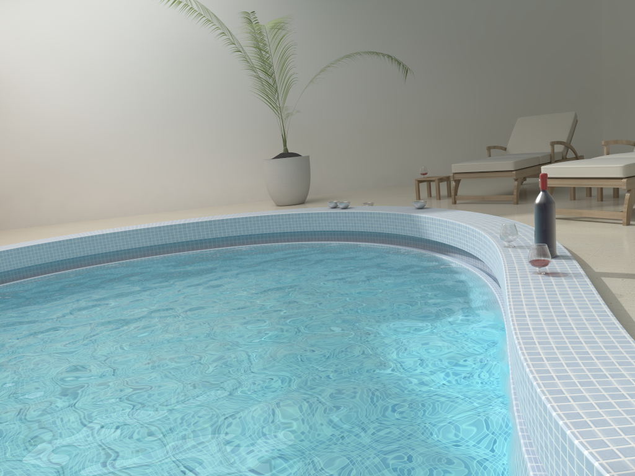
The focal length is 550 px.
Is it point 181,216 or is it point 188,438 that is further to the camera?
point 181,216

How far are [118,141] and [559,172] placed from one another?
20.3ft

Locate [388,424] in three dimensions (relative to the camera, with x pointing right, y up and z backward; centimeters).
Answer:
(26, -68, -201)

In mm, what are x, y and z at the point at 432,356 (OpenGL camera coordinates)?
(541, -558, -2585)

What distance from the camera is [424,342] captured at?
2770 mm

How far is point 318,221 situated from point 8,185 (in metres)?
5.00

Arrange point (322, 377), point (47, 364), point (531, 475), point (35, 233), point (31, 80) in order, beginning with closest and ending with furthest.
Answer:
point (531, 475)
point (322, 377)
point (47, 364)
point (35, 233)
point (31, 80)

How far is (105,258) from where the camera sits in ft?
19.5

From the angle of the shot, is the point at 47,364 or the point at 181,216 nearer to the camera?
the point at 47,364

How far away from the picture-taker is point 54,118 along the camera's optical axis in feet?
26.0

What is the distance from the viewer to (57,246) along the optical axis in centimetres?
561

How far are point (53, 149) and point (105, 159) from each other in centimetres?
73

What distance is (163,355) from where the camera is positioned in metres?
2.96

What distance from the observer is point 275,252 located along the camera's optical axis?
5.58 metres

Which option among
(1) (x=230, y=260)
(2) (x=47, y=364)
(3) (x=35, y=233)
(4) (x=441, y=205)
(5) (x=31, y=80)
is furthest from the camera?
(5) (x=31, y=80)

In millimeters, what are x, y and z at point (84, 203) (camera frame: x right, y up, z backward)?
(-3449, 510, -8144)

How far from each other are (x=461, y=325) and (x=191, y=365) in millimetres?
1437

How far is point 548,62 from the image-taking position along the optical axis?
8.82 m

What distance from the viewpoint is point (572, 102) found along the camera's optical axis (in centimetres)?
898

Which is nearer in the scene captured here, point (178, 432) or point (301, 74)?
point (178, 432)

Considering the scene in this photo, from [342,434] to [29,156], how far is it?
298 inches

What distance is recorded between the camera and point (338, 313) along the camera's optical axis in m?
3.37

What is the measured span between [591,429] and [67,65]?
8.32 m
